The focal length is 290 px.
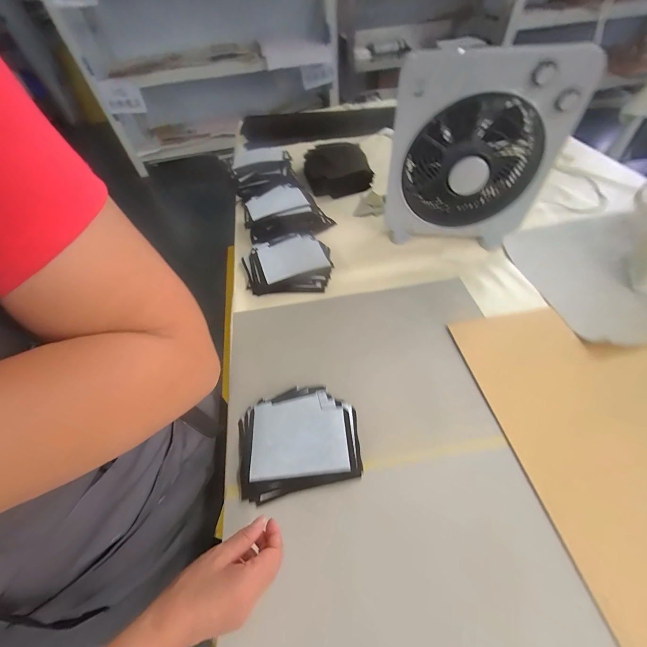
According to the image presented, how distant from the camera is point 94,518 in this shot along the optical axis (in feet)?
0.872

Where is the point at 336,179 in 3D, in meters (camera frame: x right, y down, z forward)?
(0.040, -0.440, 0.888)

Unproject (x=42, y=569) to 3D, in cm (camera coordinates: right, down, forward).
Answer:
(-21.9, 19.2, 22.6)

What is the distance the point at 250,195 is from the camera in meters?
0.843

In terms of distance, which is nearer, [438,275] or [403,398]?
[403,398]

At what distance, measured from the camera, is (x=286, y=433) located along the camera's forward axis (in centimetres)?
48.5

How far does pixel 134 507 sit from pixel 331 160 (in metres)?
0.963

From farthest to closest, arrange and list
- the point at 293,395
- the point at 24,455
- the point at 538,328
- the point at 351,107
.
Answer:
the point at 351,107 → the point at 538,328 → the point at 293,395 → the point at 24,455

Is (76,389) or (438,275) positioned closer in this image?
(76,389)

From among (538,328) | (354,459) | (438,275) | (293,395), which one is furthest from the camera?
(438,275)

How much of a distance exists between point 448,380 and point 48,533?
563 mm

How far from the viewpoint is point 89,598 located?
1.110ft

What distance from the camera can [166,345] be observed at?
182 millimetres

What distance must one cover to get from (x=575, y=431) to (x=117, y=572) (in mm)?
826

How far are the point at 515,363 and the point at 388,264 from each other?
0.361 metres

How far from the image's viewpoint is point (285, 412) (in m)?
0.506

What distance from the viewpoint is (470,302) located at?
23.93 inches

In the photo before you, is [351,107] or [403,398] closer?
[403,398]

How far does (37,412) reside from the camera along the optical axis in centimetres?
13.5

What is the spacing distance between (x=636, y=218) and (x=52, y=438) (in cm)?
105.9

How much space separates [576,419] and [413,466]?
410 millimetres

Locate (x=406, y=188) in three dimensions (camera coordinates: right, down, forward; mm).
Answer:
(201, -325, 700)

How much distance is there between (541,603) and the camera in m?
0.339
